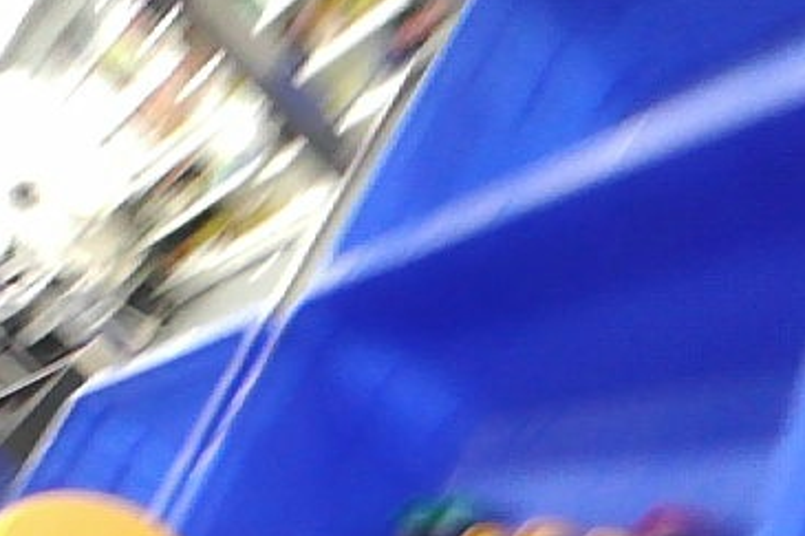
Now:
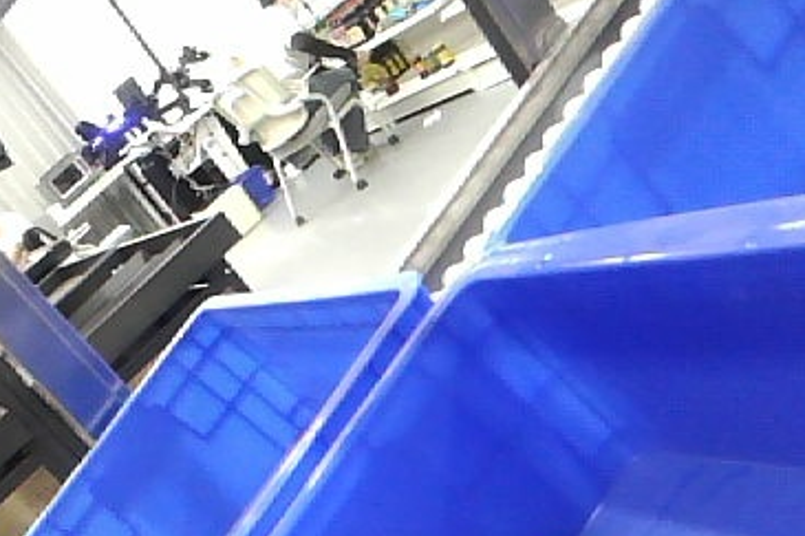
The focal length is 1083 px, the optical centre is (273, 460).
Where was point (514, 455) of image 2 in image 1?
[375, 435]
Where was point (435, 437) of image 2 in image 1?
[306, 424]
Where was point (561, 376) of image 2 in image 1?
[402, 363]
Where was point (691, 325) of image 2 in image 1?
[492, 282]
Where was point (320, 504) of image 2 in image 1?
[217, 487]
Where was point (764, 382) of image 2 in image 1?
[556, 321]
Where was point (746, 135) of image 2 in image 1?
[518, 164]
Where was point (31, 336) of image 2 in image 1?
out of view
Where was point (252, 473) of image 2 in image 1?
hidden
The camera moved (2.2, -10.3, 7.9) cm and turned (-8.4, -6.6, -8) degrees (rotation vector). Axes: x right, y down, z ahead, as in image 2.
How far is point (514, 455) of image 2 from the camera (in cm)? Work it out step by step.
Match in image 1: (375, 435)
Lens distortion: small
Corrected for the turn = (375, 435) rotated by (8.4, 6.6, 8) degrees = (519, 297)
Parallax in y = 297 - 455 = -158 px
Pixels from centre = 297 - 460 = -163 px
Depth = (focal length · move down - pixels from centre · move ahead) / parallax = (1083 · (-10.3) - (-163) · 7.9) / (-158) = (-11154.9 - (-1287.7)) / (-158) = -9867.2 / (-158) = 62.5 cm
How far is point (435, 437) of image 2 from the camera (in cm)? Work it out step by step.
Match in image 1: (306, 424)
Lens distortion: small
Corrected for the turn = (306, 424) rotated by (8.4, 6.6, 8) degrees = (449, 276)
Parallax in y = 276 - 437 = -161 px
Pixels from centre = 276 - 460 = -184 px
Depth = (focal length · move down - pixels from centre · move ahead) / parallax = (1083 · (-10.3) - (-184) · 7.9) / (-161) = (-11154.9 - (-1453.6)) / (-161) = -9701.3 / (-161) = 60.3 cm
